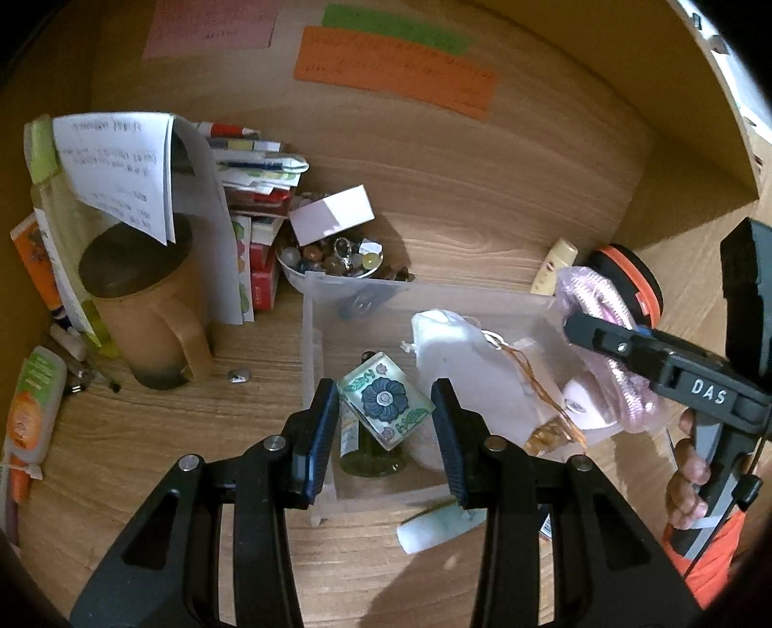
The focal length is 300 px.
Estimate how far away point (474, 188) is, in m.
0.33
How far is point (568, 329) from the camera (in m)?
0.15
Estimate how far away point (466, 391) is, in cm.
14.5
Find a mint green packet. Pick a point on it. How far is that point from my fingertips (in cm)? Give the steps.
Where the fingertips would meet: pixel (385, 391), depth ≈ 13.1 cm
Mint green packet: pixel (390, 406), depth ≈ 11.6 cm
Ahead = object depth − fingertip depth = 11.6 − 13.1 = -1.5 cm
Right of the fingertips ≈ 0.2 cm
Down from the fingertips ≈ 0.3 cm
Total distance = √(ahead² + right² + down²) = √((-1.5)² + 0.2² + 0.3²) = 1.5 cm
